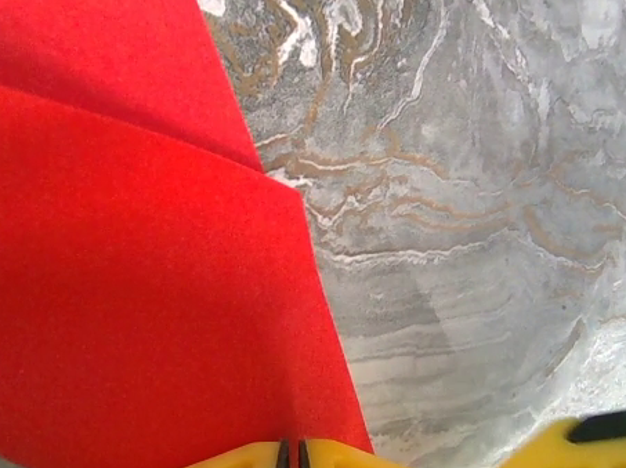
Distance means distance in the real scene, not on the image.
1. Let me check the distance from point (581, 253) to point (293, 232). Roughly is fine.
4 in
2. Point (190, 267) or point (581, 253), farther from camera?
point (581, 253)
3. Estimate how far from the lens point (452, 129) is. Roughly is fine.
5 in
4. is the red paper @ (72, 279) nearer to camera compared to point (293, 232)
Write 1 for yes and 0 for no.
1
5. Which has the lower depth value, point (42, 105) or point (456, 21)?
point (42, 105)
6. What is the distance between the camera and point (492, 199)? Roughly is fine.
5 in
